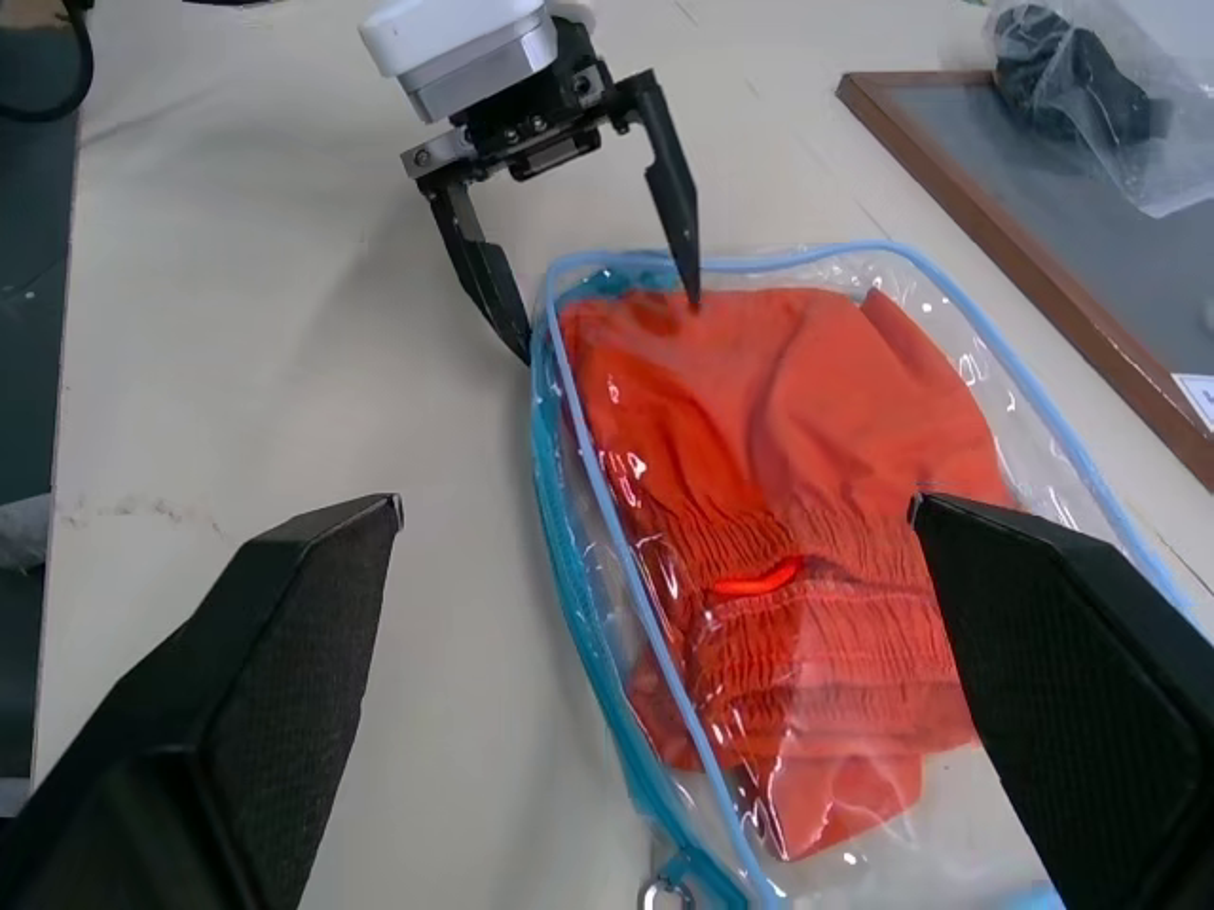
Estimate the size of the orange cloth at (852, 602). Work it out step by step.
Actual size ~ 18.6 cm
Edges: (737, 293), (921, 787)
Size in the image = sqrt((921 - 737)**2 + (787 - 293)**2) = 527 px
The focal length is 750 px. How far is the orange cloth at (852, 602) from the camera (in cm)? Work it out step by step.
Depth = focal length * actual size / size in the image = 750 * 18.6 / 527 = 26.5 cm
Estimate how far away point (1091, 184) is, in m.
0.469
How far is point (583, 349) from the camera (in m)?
0.265
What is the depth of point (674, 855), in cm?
20.4
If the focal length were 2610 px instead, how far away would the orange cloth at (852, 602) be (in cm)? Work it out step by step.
Depth = focal length * actual size / size in the image = 2610 * 18.6 / 527 = 92.1 cm
